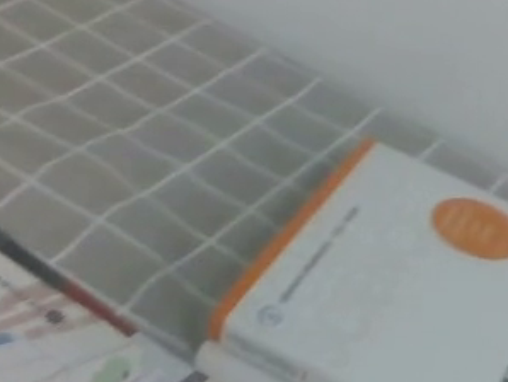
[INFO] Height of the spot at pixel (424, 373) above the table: 36 millimetres
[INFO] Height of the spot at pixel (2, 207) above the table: 0 millimetres
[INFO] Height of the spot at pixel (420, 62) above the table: 42 millimetres
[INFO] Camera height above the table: 362 millimetres
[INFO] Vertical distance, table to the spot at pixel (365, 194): 38 millimetres
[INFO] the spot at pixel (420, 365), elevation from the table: 36 millimetres
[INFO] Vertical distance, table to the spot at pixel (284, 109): 0 millimetres
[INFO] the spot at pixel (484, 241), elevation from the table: 38 millimetres
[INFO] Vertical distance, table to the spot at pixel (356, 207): 38 millimetres
